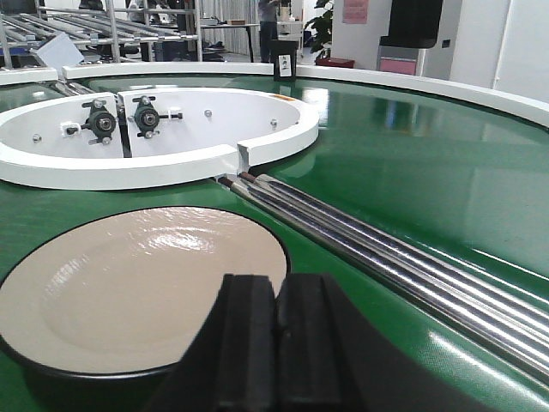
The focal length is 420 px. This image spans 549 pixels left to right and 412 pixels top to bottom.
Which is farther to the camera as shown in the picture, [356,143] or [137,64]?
[137,64]

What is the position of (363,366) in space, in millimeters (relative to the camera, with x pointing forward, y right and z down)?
(76, 16, 31)

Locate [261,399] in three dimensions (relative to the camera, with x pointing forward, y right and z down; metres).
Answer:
(0.073, -0.002, 0.035)

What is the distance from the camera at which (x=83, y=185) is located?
1.898 feet

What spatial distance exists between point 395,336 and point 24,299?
28.6 centimetres

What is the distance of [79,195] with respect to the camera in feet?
1.876

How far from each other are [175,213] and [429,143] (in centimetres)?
56.0

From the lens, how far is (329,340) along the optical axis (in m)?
0.088

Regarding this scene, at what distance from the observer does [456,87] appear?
1.184 m

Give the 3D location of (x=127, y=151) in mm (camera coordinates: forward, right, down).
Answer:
(1072, -371, -104)

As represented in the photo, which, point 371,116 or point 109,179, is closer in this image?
point 109,179

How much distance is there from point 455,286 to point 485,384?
11.5 cm

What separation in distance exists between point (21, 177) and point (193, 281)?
370mm

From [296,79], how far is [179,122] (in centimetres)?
53.1

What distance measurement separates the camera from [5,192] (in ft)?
1.897

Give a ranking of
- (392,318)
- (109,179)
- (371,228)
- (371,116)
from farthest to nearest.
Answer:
(371,116), (109,179), (371,228), (392,318)

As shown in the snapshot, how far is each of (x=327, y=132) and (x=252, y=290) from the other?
79.6 cm

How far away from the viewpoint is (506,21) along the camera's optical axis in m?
2.924

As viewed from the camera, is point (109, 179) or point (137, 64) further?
point (137, 64)

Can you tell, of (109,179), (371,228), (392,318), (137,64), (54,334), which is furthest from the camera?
(137,64)

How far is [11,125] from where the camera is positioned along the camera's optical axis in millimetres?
798

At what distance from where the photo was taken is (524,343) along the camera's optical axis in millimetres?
343

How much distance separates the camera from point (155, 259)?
1.291 ft
